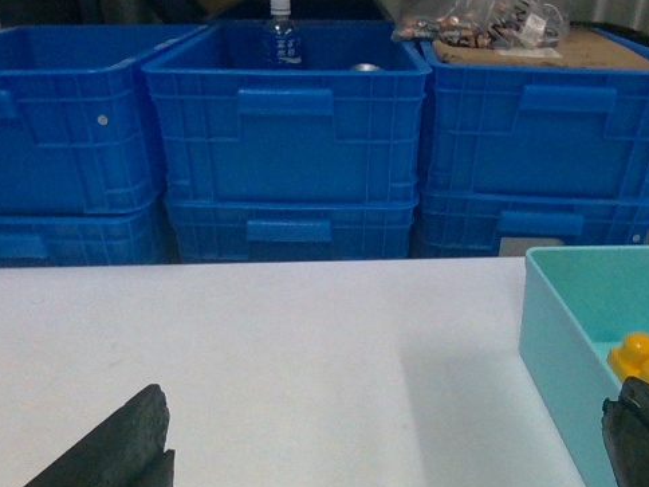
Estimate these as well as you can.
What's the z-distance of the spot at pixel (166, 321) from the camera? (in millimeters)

539 millimeters, roughly.

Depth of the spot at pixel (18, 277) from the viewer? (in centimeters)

Looks like 61.1 centimeters.

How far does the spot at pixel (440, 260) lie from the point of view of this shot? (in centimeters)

The depth is 63.0 centimeters.

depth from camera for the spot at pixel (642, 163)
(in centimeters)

The camera is 65.0 centimeters from the spot at pixel (642, 163).

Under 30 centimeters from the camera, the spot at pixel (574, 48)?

No

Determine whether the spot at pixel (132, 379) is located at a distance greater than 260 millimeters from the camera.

Yes

